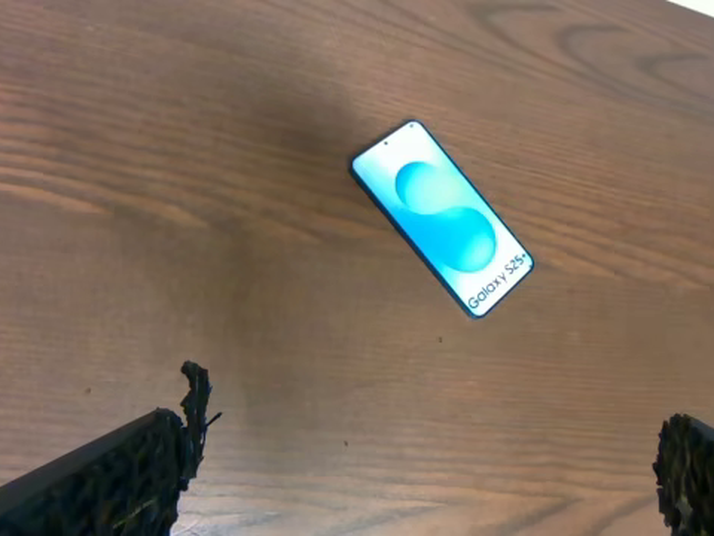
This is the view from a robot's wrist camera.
**How far away from the viewer does the phone sit?
1) 79 cm
2) 38 cm**
2

**Determine the length of the phone.
1) 4 cm
2) 16 cm
3) 8 cm**
2

